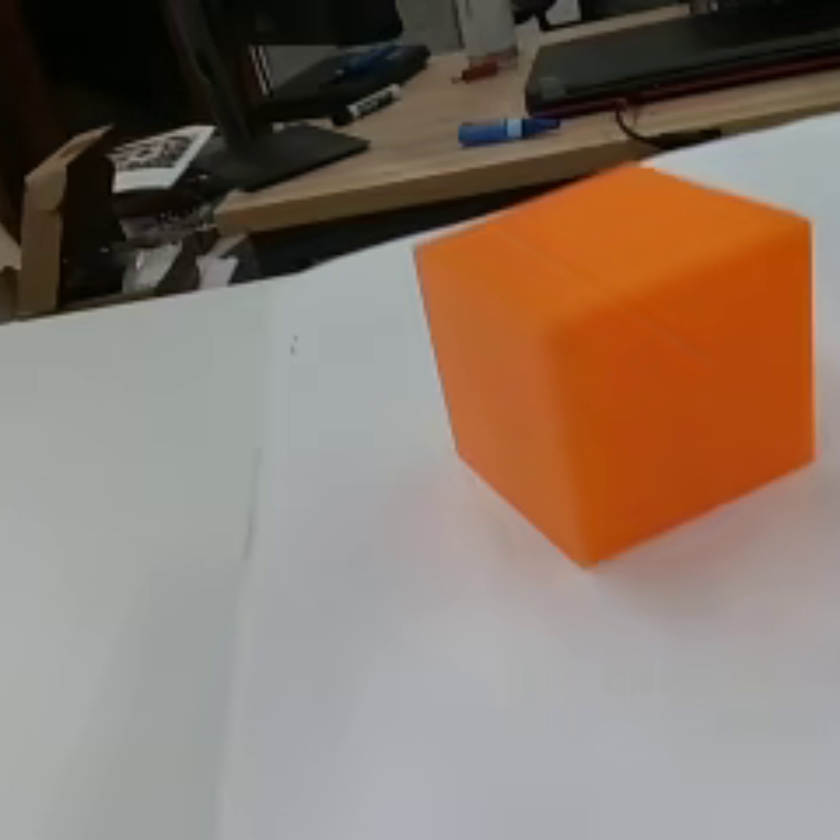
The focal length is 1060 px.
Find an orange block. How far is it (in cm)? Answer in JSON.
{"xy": [621, 323], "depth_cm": 16.6}
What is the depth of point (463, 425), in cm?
21.0
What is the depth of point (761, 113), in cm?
98.8
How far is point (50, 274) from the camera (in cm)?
146.9
